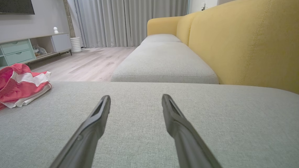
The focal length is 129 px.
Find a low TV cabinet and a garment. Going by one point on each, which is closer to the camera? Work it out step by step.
Low TV cabinet: pixel (16, 50), depth ~ 184.1 cm
Garment: pixel (5, 87), depth ~ 33.5 cm
Depths: 33.5 < 184.1
Closer: garment
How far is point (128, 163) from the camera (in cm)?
19.4
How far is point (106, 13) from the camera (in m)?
3.529
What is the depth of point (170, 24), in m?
2.618
